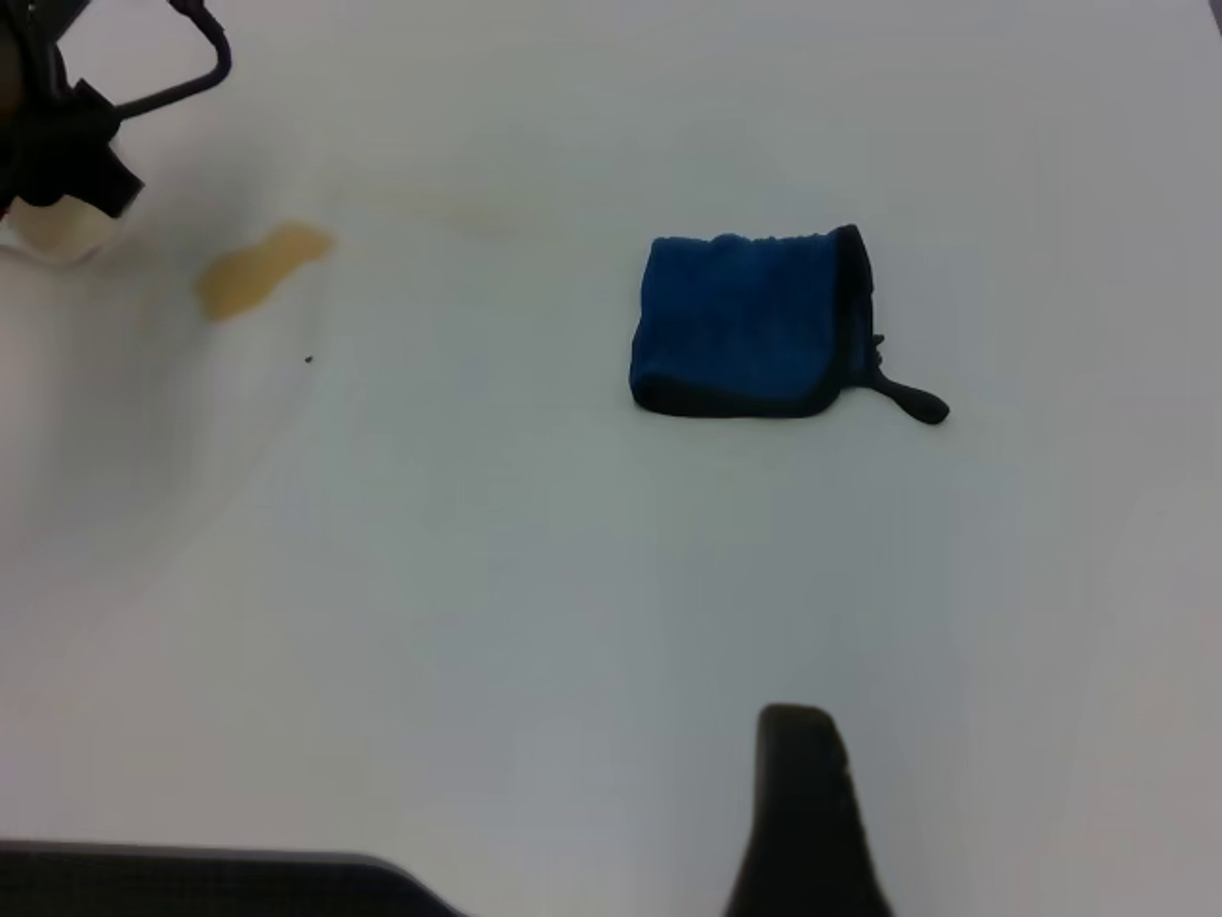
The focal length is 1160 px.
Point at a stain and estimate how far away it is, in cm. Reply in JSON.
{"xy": [235, 285], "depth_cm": 62.4}
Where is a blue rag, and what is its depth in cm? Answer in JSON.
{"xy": [757, 329], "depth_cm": 58.3}
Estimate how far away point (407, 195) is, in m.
0.655
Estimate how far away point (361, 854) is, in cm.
46.2
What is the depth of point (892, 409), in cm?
56.7
